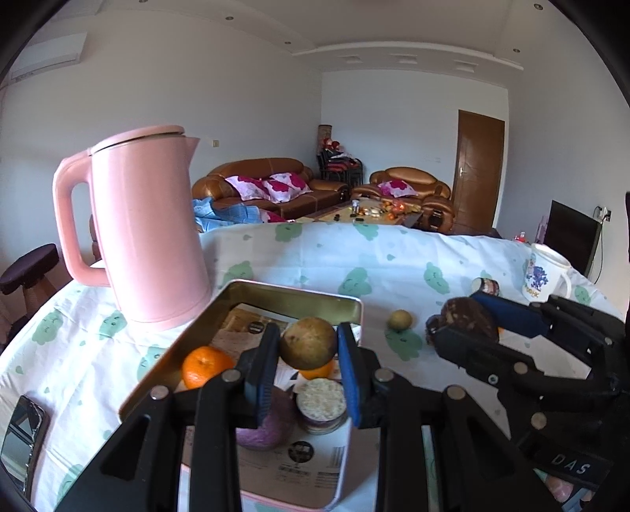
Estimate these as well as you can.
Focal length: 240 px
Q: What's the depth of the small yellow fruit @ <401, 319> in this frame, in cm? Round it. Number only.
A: 26
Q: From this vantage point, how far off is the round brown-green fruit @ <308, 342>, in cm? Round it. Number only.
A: 10
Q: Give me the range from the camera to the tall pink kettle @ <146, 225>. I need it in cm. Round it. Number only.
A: 21
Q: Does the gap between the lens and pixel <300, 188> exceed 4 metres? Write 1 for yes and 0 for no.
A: 0
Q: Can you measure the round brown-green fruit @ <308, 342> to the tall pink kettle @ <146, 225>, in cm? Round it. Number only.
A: 21
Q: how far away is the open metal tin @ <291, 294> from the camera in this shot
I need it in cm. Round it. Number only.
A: 26
